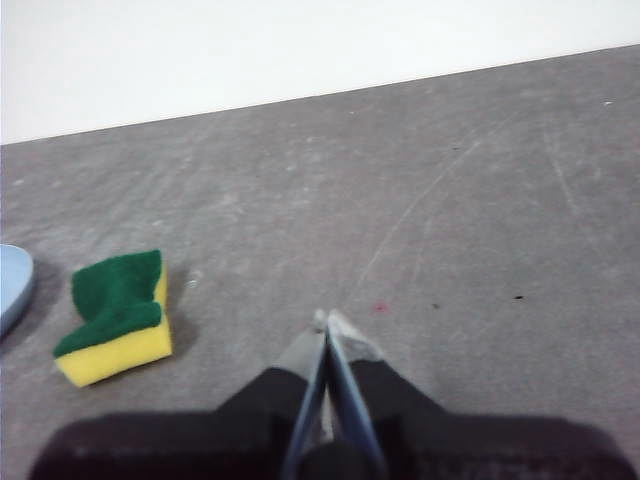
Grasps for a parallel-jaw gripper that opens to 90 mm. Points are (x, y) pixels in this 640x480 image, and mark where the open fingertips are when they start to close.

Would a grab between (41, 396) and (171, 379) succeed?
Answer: No

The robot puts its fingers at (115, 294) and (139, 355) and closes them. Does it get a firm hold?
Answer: No

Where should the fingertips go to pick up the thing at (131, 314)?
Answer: [[66, 332], [180, 301]]

